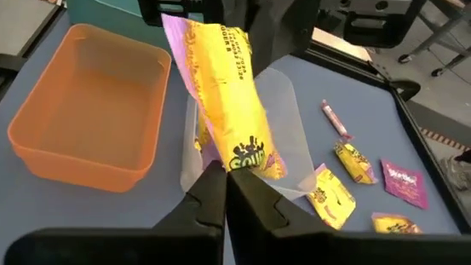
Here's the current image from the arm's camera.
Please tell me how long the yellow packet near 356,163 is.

It's about 7.6 centimetres long.

